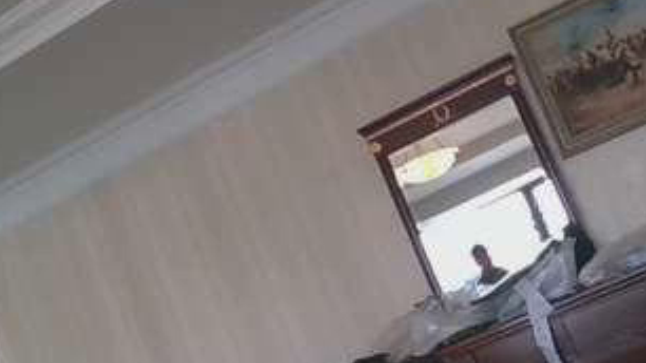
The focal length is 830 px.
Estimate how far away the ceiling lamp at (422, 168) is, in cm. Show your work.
Physical size ≈ 27.6 cm
Edge pixels: (400, 180), (457, 152)
Size in the image = √((457 − 400)² + (180 − 152)²) = 64 px
Distance from the camera = focal length × physical size / size in the image = 830 × 27.6 / 64 = 357.9 cm
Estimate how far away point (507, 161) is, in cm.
349.6
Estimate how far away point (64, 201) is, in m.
4.194
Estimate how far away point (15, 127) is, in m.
3.665
